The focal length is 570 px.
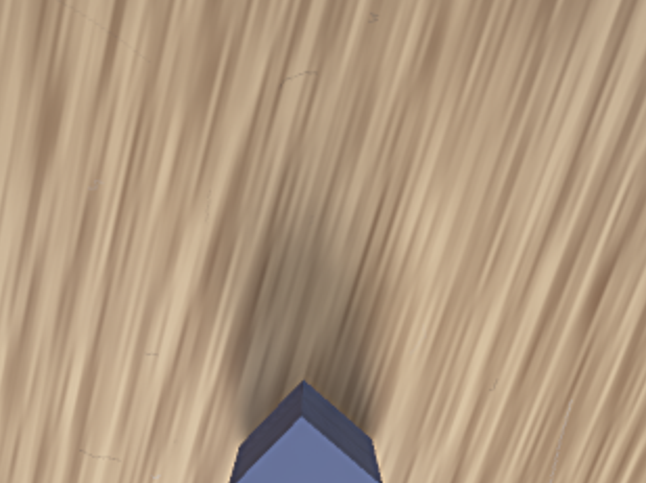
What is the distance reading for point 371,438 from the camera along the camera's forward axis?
214 millimetres

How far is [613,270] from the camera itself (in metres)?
0.210

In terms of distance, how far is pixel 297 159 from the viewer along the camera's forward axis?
0.674 feet

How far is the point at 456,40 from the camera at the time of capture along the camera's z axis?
203mm

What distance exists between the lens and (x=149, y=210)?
206mm

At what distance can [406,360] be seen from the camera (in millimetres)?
212

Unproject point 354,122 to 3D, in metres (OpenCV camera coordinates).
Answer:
(0.011, -0.039, 0.205)

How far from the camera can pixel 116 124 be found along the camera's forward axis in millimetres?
204

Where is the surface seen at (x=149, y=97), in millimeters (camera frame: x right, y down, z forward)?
(-58, -47, 203)

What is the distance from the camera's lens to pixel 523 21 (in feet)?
0.665
